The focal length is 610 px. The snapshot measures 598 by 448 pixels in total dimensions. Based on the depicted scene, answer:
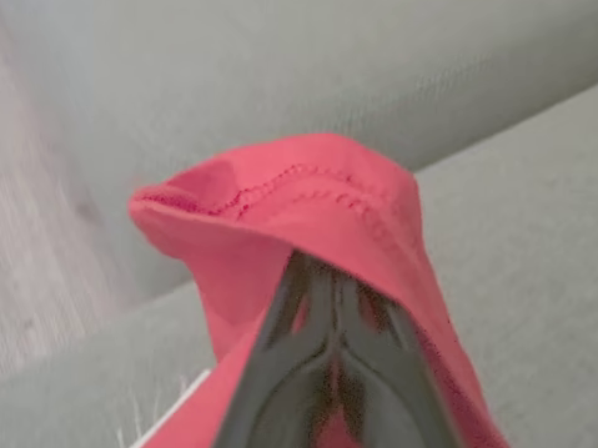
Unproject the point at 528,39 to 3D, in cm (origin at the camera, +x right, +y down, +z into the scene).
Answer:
(18.9, -15.2, 48.6)

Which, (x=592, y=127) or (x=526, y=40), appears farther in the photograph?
(x=526, y=40)

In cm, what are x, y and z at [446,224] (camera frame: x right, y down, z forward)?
(7.3, 0.0, 29.8)

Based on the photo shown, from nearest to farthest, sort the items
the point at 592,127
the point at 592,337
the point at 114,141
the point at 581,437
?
the point at 581,437 < the point at 592,337 < the point at 592,127 < the point at 114,141

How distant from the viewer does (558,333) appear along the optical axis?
0.237 metres

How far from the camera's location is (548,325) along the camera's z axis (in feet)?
0.793

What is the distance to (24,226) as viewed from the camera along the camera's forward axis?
0.897 meters

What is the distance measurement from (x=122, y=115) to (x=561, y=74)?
359 mm

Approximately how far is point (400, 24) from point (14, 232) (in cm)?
65.7

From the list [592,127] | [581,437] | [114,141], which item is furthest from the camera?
[114,141]

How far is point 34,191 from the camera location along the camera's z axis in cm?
94.5

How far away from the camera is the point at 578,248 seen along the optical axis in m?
0.268

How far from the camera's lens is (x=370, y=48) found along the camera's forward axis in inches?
18.29

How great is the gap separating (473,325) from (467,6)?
337 millimetres

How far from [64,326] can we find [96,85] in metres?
0.370

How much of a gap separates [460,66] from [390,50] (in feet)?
0.185

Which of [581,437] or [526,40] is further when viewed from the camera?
[526,40]

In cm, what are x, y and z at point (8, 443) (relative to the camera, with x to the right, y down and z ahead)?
(-11.5, 8.8, 24.9)

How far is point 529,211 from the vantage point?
29.2 cm

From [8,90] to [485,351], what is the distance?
1148 mm

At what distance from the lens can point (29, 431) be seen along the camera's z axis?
0.827ft

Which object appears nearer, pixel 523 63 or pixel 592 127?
pixel 592 127

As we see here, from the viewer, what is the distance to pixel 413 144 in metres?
0.455
